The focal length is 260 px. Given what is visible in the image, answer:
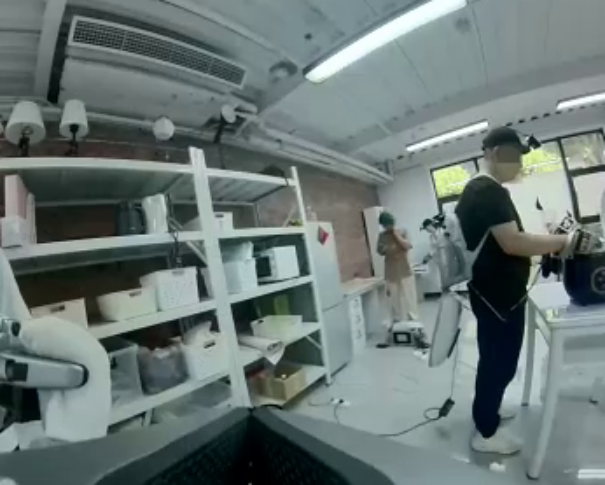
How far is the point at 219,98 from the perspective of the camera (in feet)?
6.655

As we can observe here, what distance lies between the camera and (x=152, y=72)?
5.064ft

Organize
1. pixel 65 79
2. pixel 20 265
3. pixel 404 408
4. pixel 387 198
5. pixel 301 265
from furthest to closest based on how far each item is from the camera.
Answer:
pixel 387 198
pixel 301 265
pixel 404 408
pixel 65 79
pixel 20 265

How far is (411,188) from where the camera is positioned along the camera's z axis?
5.466 metres

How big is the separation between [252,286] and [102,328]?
1.045 m

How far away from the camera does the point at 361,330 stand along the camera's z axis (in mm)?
3081

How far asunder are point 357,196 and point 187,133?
11.284 ft

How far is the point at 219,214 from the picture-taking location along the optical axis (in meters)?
1.802

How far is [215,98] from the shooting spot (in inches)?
78.93

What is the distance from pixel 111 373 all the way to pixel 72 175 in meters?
1.068

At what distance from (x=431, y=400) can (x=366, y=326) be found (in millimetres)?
1605

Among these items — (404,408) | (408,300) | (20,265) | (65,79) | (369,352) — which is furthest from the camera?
(408,300)

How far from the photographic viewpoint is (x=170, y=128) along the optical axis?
5.054 ft

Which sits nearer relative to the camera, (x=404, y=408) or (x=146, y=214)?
(x=146, y=214)

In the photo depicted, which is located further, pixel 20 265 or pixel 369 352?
pixel 369 352

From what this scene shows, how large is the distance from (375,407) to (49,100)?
3370 millimetres

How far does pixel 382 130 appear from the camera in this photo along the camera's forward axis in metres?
3.875

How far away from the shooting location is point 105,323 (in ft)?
3.474

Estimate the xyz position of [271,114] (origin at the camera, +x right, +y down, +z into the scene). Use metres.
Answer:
(-0.322, -1.504, 3.013)

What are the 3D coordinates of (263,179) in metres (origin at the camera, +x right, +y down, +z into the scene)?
(-0.299, -0.498, 2.065)

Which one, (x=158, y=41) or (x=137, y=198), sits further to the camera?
(x=137, y=198)

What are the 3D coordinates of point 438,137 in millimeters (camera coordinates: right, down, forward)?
(1973, -1532, 3695)

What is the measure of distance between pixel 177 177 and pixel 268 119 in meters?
1.901
